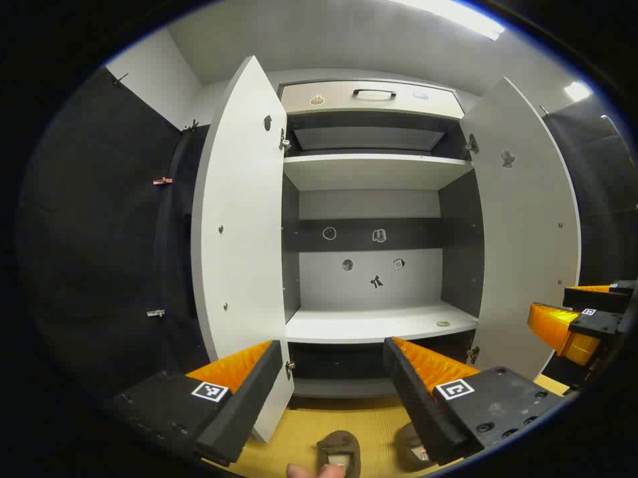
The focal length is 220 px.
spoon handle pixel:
Not visible
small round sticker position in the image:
(443, 324)
